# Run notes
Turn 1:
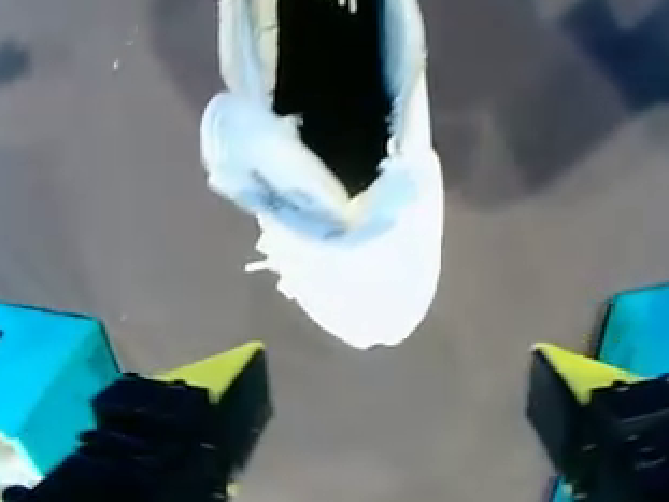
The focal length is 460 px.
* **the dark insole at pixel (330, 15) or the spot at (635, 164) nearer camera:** the dark insole at pixel (330, 15)
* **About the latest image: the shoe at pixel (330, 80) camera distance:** 228 mm
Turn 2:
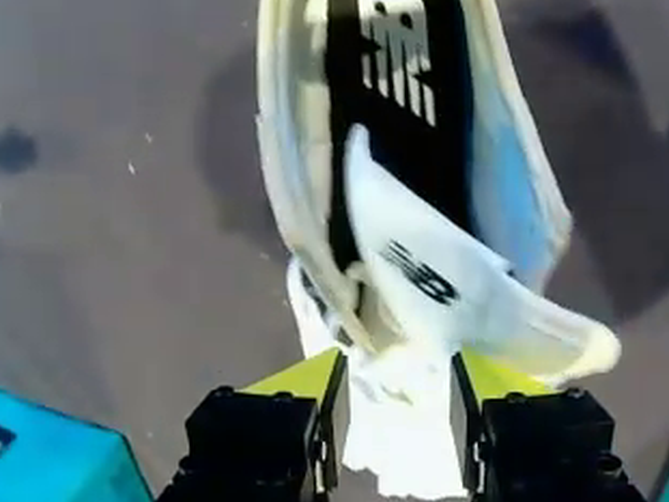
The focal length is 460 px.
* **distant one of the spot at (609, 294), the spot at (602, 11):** the spot at (609, 294)
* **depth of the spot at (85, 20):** 213 mm
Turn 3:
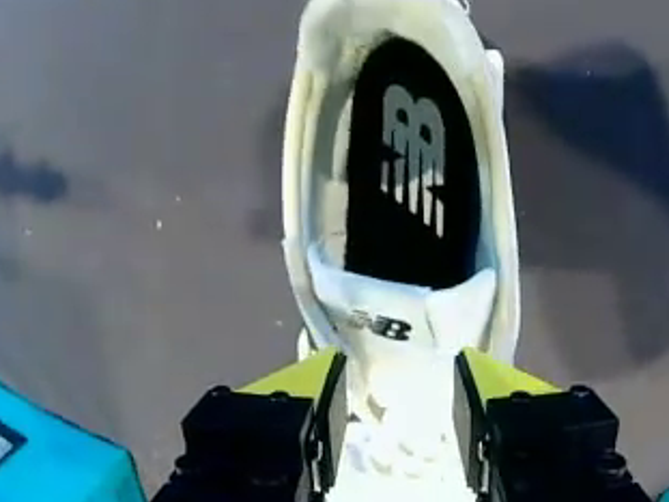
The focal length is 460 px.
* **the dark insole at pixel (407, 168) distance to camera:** 182 mm
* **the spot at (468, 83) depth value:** 116 mm
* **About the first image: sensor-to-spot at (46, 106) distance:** 269 mm
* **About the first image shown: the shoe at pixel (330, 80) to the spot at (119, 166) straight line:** 161 mm
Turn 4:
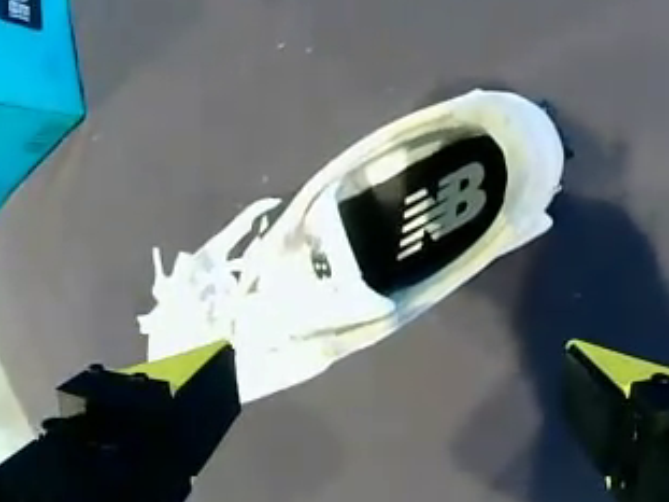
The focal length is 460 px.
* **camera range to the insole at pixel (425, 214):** 233 mm
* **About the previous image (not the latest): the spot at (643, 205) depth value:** 199 mm
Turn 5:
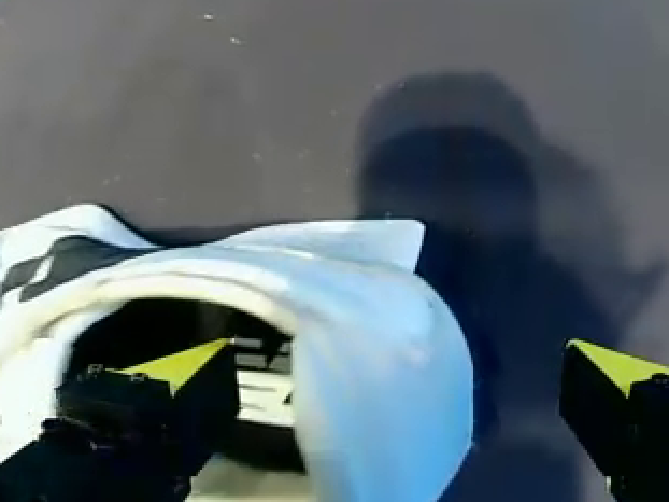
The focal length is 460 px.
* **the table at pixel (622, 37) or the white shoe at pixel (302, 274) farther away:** the table
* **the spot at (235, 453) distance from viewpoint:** 137 mm
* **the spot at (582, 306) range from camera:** 162 mm
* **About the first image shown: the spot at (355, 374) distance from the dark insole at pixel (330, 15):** 253 mm
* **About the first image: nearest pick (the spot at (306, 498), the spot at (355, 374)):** the spot at (355, 374)
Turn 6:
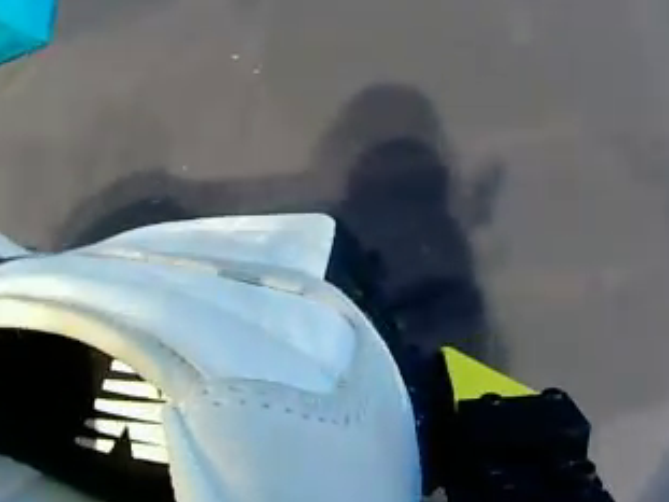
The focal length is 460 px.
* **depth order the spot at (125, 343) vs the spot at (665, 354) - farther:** the spot at (665, 354)
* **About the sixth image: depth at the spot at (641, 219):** 290 mm
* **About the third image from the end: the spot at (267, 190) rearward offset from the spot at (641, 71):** 88 mm
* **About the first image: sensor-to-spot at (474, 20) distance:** 233 mm
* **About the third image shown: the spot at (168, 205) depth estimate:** 252 mm
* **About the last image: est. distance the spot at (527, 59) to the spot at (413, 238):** 154 mm
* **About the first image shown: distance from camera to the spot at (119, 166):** 285 mm
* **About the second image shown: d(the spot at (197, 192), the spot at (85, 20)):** 126 mm
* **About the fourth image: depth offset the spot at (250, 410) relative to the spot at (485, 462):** 52 mm
